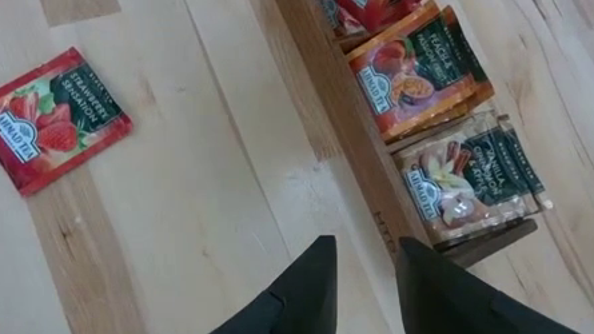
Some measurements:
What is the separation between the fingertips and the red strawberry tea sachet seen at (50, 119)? 24.2 cm
